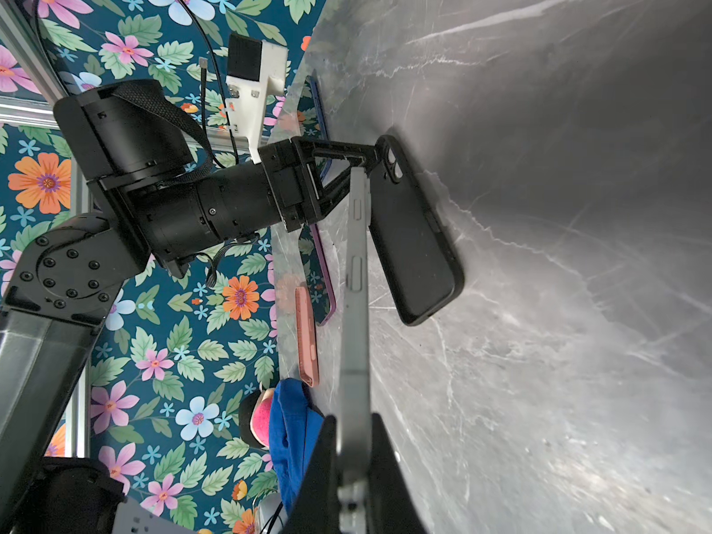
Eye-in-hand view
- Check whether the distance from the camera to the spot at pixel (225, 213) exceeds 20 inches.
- no
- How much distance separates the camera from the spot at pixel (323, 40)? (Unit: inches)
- 15.9 inches
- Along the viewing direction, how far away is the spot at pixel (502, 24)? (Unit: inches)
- 6.7 inches
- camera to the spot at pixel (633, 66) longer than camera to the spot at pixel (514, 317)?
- no
